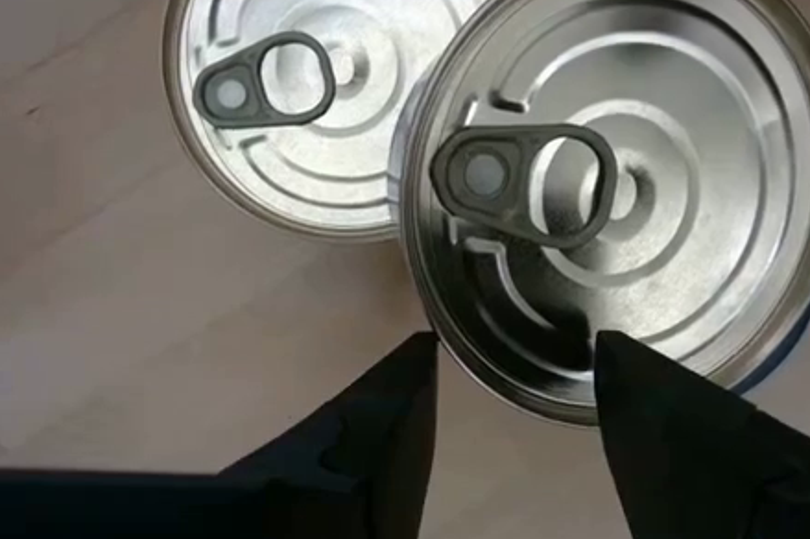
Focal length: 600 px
Fingertips to the silver lid at pixel [637, 43]: how far? Use inches. roughly 2.3 inches
